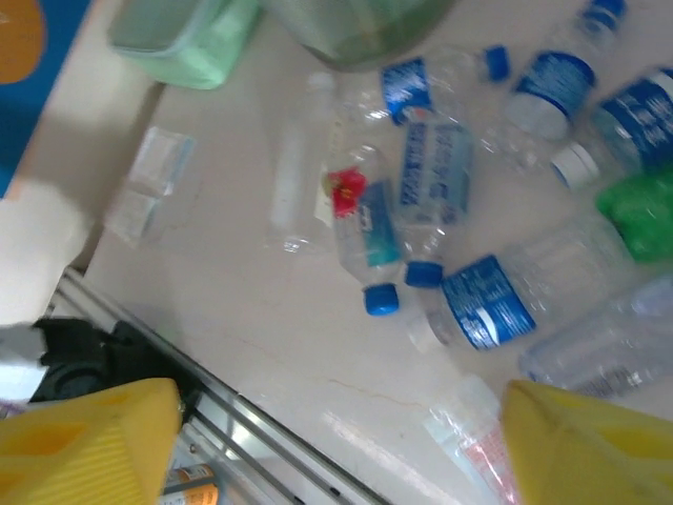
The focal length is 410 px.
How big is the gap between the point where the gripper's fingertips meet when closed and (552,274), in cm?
23.9

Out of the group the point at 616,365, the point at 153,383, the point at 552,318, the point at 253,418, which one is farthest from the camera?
the point at 253,418

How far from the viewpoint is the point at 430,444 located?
343 millimetres

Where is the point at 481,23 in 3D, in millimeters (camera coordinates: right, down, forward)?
(151, -235, 421)

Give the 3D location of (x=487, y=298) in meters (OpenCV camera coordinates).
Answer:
(0.108, 0.032, 0.291)

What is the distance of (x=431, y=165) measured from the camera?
346 millimetres

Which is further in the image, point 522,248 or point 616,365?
point 522,248

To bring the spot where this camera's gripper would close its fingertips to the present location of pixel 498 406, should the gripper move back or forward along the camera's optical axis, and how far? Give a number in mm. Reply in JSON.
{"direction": "forward", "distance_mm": 189}

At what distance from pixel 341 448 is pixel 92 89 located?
0.673m

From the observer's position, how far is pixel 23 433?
0.227 feet

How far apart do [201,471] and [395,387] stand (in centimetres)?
23.4

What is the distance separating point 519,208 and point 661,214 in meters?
0.107

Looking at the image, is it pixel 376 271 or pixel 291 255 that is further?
pixel 291 255

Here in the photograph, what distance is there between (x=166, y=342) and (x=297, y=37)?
1.373ft

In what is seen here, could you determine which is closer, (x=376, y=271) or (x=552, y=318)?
(x=552, y=318)

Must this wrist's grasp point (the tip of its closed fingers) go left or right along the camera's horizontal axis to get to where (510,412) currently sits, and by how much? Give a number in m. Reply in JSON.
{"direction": "right", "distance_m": 0.038}

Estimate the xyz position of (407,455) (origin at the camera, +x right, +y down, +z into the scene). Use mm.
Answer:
(62, 173, 351)

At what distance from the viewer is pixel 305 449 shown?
0.403m

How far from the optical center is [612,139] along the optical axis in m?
0.288

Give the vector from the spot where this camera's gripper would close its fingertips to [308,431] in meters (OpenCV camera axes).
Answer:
(-0.027, 0.142, 0.311)

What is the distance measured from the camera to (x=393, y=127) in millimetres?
418

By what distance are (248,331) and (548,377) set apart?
315 mm

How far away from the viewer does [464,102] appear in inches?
15.10

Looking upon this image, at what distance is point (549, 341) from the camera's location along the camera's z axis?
0.282 meters

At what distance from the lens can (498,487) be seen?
27.2 centimetres

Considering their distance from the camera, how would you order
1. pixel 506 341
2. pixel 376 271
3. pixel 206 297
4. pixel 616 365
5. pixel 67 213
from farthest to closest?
pixel 67 213 → pixel 206 297 → pixel 376 271 → pixel 506 341 → pixel 616 365

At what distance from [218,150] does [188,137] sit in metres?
0.078
